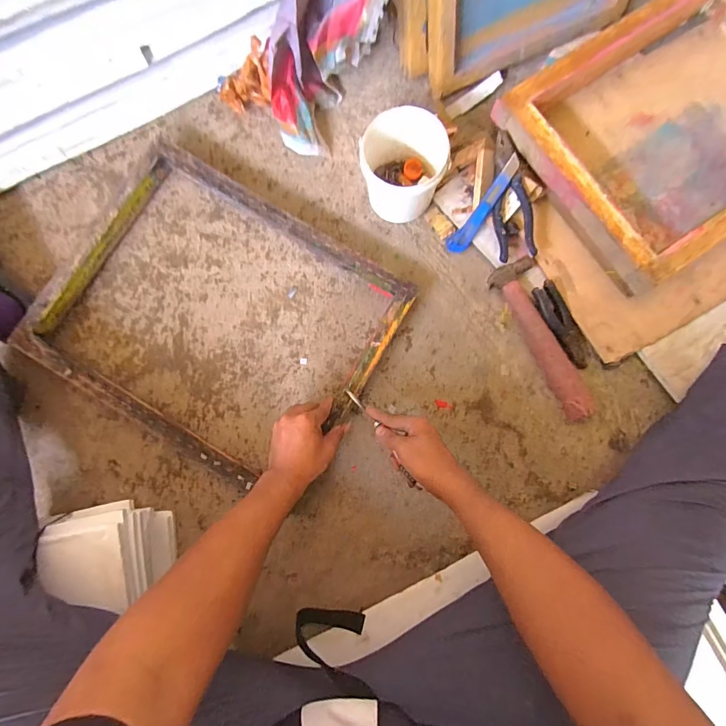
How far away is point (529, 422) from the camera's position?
61.5cm

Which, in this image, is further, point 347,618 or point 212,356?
point 212,356

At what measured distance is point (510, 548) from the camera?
0.382m

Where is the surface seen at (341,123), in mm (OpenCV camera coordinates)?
(-37, -410, 674)

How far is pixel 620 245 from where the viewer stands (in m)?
0.556

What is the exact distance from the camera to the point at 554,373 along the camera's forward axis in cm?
60.7

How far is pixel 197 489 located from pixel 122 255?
0.401 m

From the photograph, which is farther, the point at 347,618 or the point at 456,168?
the point at 456,168

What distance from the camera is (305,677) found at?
0.432 meters

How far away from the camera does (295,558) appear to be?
1.943 ft

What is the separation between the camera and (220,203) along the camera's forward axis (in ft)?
2.152

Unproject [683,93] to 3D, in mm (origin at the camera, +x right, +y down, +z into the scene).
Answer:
(521, -438, 641)

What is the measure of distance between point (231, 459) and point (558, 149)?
2.193 ft

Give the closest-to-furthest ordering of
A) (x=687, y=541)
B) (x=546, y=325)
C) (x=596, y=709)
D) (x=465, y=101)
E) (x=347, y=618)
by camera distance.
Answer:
(x=596, y=709) → (x=687, y=541) → (x=347, y=618) → (x=546, y=325) → (x=465, y=101)

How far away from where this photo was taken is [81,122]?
0.640 metres

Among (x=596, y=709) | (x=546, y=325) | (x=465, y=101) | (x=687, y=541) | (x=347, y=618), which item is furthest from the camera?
(x=465, y=101)

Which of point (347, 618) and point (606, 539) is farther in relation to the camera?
point (347, 618)

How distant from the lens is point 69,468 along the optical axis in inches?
23.92

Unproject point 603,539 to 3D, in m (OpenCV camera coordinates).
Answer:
(0.273, 0.200, 0.448)

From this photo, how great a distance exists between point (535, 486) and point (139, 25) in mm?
890

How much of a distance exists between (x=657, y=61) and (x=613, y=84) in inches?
3.41

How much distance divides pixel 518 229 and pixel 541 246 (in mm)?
48

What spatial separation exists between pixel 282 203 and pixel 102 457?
0.496m
